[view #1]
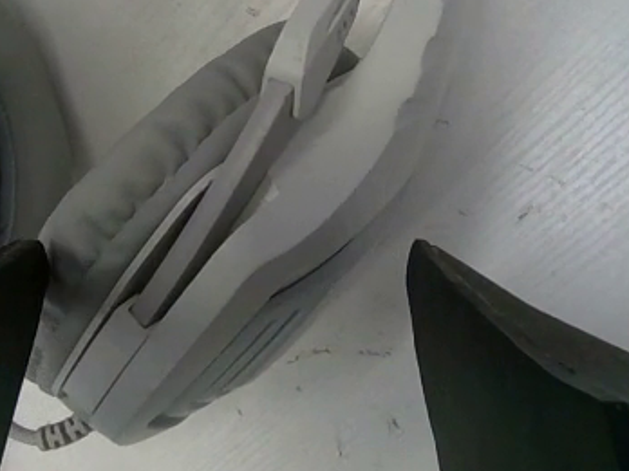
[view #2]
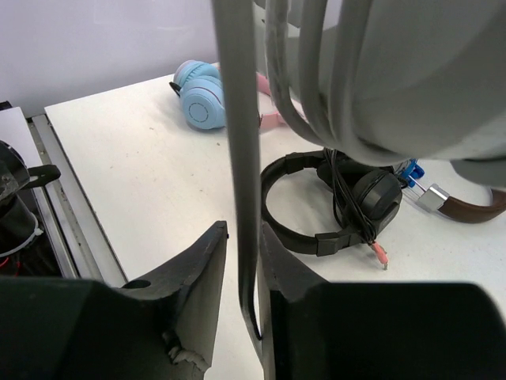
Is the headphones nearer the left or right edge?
right
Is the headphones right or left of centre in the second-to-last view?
left
